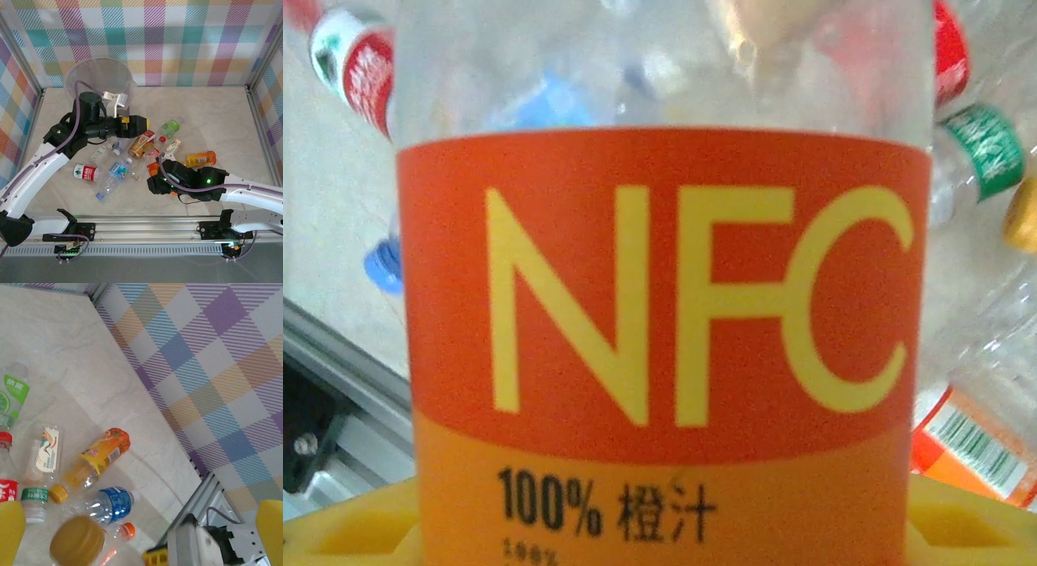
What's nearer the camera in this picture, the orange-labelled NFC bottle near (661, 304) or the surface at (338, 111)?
The orange-labelled NFC bottle near (661, 304).
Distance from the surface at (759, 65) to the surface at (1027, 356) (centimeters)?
Around 24.4 cm.
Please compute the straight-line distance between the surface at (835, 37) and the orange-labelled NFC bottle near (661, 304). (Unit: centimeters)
Around 3.2 cm.
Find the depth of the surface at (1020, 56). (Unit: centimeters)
Around 24.5 cm.
